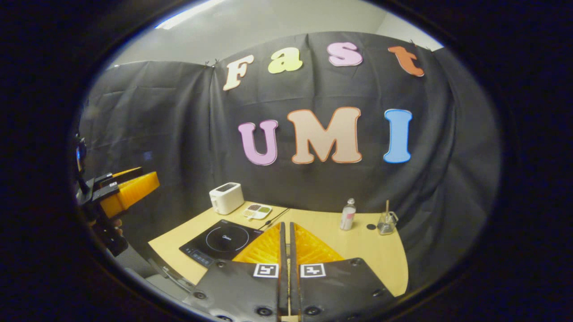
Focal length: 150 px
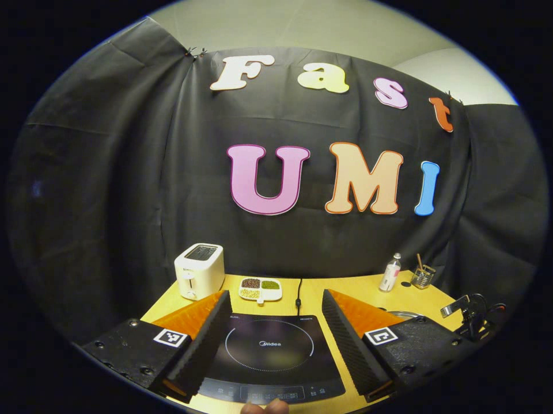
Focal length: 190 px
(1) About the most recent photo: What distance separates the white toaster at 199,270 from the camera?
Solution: approximately 47.7 cm
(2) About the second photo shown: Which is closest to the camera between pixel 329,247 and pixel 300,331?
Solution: pixel 300,331
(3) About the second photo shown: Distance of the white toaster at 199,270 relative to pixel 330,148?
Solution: approximately 64.2 cm
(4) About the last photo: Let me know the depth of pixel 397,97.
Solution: approximately 58.4 cm
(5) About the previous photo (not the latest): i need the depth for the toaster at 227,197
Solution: approximately 76.9 cm
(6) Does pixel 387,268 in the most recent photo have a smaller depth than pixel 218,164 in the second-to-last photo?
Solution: yes
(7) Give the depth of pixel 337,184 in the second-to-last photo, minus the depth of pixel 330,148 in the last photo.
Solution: 11.1 cm
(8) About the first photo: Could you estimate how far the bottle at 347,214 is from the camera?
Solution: approximately 58.2 cm
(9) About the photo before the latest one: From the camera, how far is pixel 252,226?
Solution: approximately 66.1 cm
